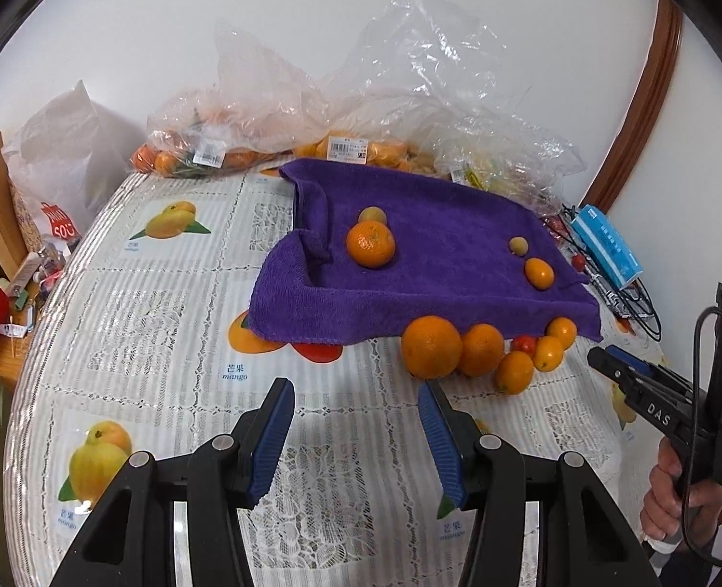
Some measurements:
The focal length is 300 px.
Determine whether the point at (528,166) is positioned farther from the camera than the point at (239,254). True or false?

True.

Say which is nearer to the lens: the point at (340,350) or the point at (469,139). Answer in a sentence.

Looking at the point at (340,350) and the point at (469,139), the camera sits closer to the point at (340,350).

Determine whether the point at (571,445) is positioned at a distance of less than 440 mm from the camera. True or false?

True.

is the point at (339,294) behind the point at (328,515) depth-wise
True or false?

True.

